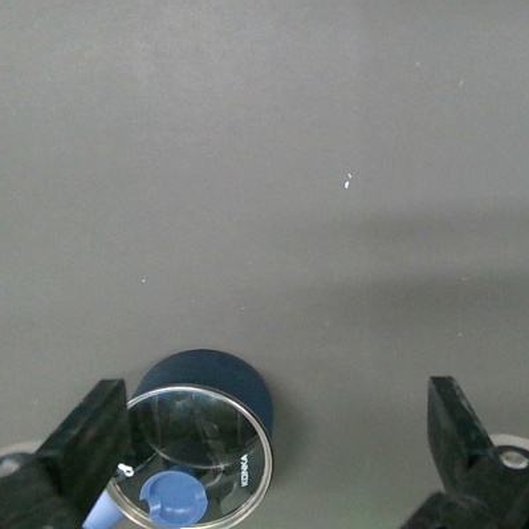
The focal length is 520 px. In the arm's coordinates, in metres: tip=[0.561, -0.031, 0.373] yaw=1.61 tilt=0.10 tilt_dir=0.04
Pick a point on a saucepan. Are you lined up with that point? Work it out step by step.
Saucepan: pixel (199, 434)
Spot straight below the gripper: (301, 209)
Error right in the picture: about -0.109 m
Error up in the picture: about -0.219 m
Picture right, in the arm's axes = (cos(yaw), sin(yaw)) = (cos(1.61), sin(1.61)) = (-0.039, 0.999)
Picture up, in the arm's axes = (-sin(yaw), cos(yaw)) = (-0.999, -0.039)
Move = error right * picture right + error up * picture up = -0.109 * (-0.039, 0.999) + (-0.219) * (-0.999, -0.039) = (0.223, -0.100) m
Goal = tip + move = (0.561, -0.031) + (0.223, -0.100) = (0.784, -0.131) m
Distance to move = sqrt(0.223^2 + (-0.100)^2) = 0.244 m
Lined up (within 0.02 m)? 0.244 >= 0.02, so no
